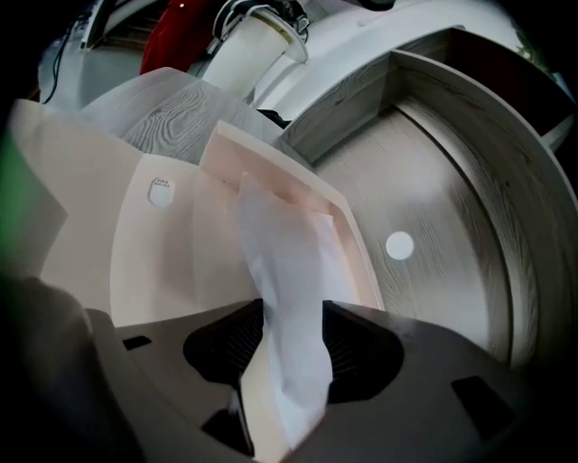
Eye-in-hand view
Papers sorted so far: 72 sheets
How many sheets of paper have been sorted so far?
72 sheets
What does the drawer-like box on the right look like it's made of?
Wood, or something with a wood-grain finish
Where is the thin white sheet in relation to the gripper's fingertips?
The white sheet is between the two fingertips.
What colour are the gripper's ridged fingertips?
Black
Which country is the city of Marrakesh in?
Morocco
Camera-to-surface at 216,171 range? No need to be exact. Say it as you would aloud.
Twelve centimetres.
